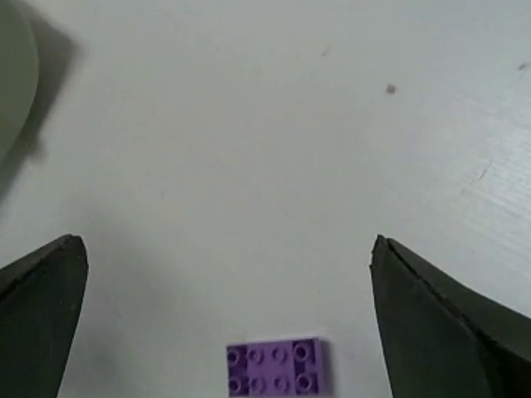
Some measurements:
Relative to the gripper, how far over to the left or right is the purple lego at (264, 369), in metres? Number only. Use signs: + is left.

-0.012

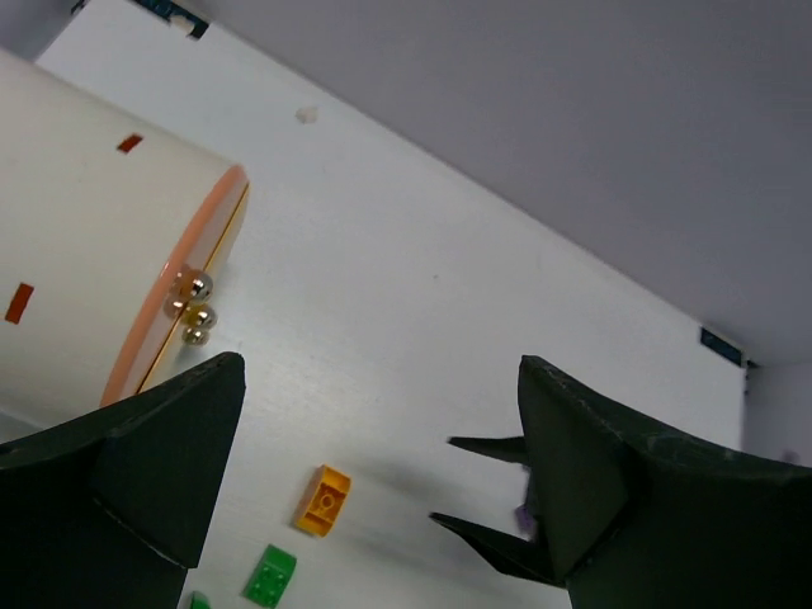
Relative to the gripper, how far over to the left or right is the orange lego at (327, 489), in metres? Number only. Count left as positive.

0.065

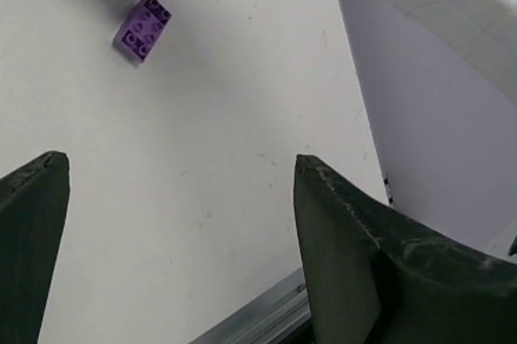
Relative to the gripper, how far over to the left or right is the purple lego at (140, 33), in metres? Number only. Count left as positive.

0.051

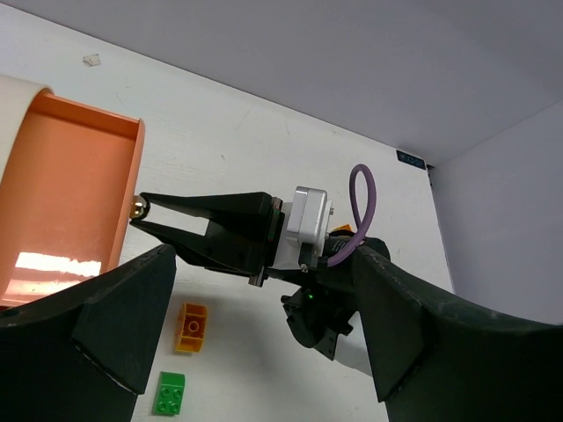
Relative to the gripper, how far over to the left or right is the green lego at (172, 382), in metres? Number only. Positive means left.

0.129

